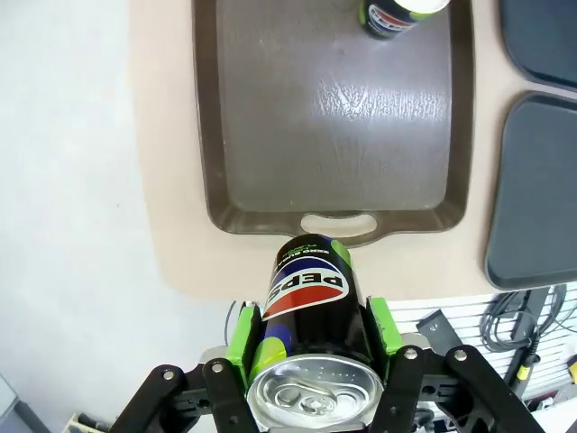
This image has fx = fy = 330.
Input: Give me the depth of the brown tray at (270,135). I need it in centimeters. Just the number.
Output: 34.0
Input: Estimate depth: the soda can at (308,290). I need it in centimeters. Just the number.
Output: 15.2
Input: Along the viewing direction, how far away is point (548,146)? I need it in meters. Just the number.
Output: 0.312
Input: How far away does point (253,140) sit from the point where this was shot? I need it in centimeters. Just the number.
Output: 34.3
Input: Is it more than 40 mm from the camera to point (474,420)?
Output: yes
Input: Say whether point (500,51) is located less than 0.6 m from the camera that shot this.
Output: yes
